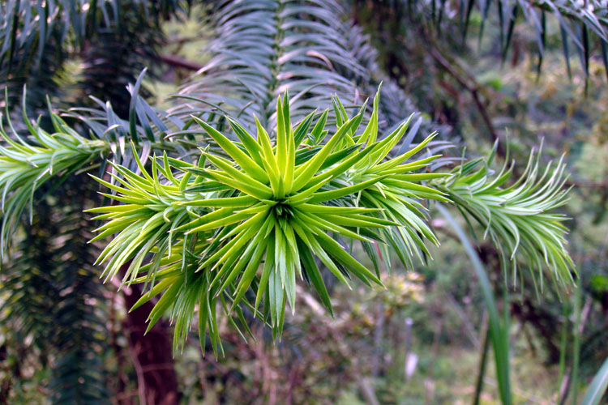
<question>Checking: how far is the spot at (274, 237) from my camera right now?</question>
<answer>254 mm.</answer>
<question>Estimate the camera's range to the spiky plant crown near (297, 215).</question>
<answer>249 mm.</answer>
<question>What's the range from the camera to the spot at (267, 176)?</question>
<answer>249 mm.</answer>
